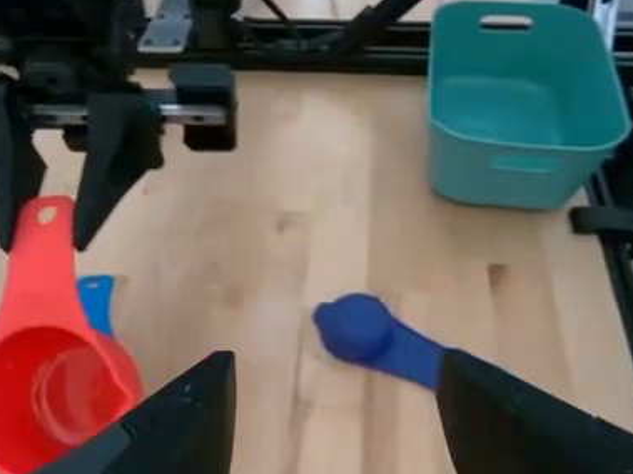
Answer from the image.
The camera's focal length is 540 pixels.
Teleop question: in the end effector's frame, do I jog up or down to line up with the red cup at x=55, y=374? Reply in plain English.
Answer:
To aim directly at the red cup at x=55, y=374, the end effector must shift, in its own frame, down.
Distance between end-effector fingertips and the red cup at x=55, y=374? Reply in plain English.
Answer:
From the end effector fingertips to the red cup at x=55, y=374 it is 21.5cm.
